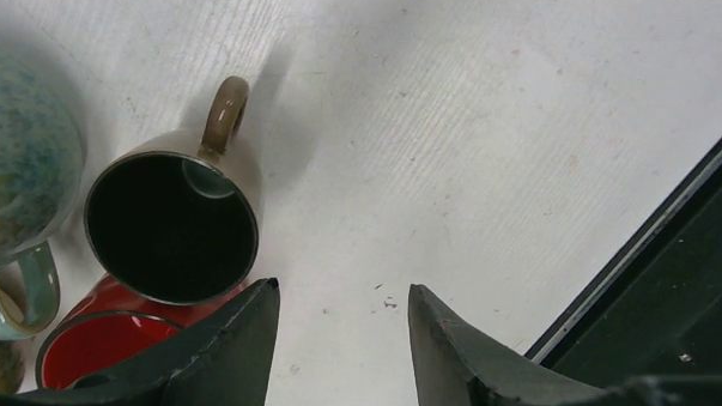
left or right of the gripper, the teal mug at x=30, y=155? left
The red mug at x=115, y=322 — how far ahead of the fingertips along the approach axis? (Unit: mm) 14
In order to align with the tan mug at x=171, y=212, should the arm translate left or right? left
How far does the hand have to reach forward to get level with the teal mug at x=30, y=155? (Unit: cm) 6.6
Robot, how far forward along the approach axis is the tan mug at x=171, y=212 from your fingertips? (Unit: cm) 8.1
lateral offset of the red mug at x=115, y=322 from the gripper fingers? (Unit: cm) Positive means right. -9.6
